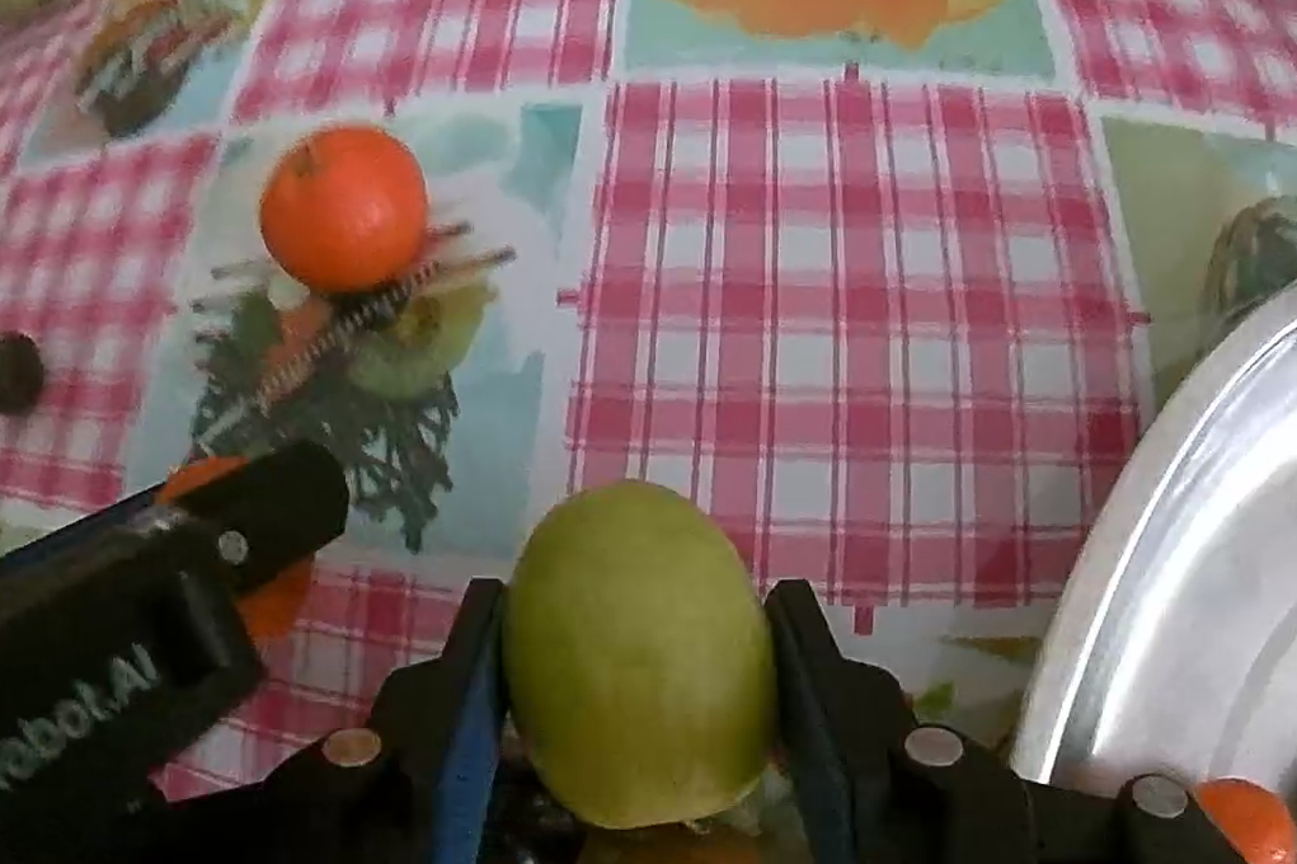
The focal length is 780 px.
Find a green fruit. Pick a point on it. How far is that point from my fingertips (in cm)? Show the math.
Where the fingertips would meet: at (638, 617), depth ≈ 12.9 cm
Green fruit: at (638, 654), depth ≈ 9.5 cm
Ahead = object depth - fingertip depth = 9.5 - 12.9 = -3.4 cm
Right of the fingertips ≈ 0.0 cm
Down from the fingertips ≈ -0.5 cm
Total distance = √(ahead² + right² + down²) = √((-3.4)² + 0.0² + (-0.5)²) = 3.4 cm
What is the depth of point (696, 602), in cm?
9.8
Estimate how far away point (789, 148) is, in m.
0.174
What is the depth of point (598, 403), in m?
0.162
